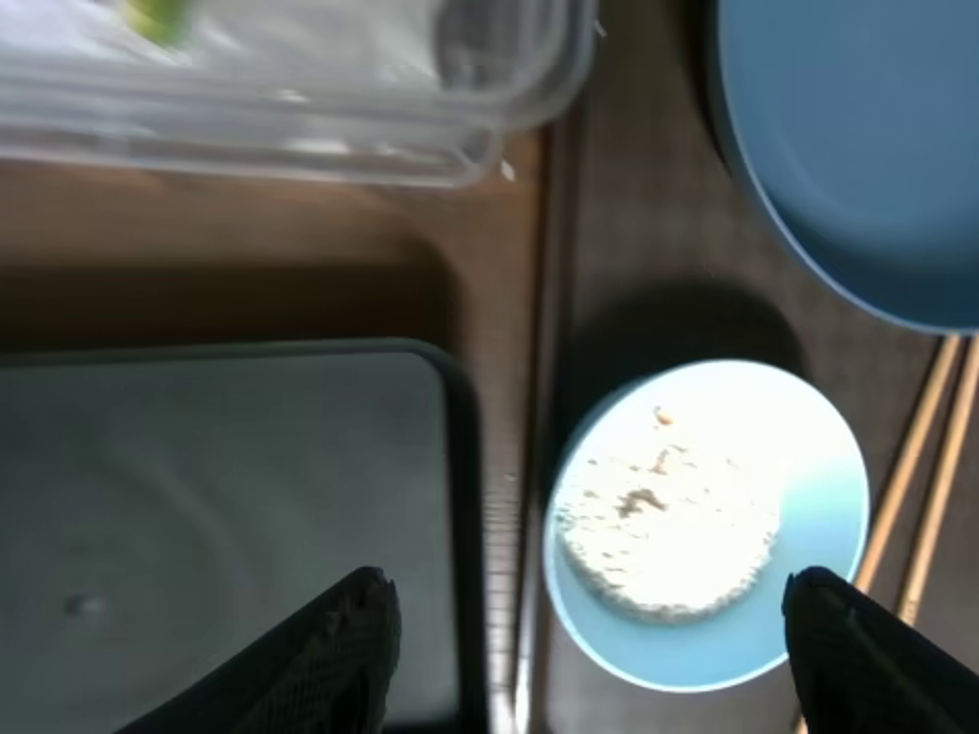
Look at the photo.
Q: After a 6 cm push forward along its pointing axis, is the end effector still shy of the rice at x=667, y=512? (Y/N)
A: Y.
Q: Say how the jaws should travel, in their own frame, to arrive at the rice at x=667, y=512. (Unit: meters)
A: 0.03 m right, 0.09 m down, 0.14 m forward.
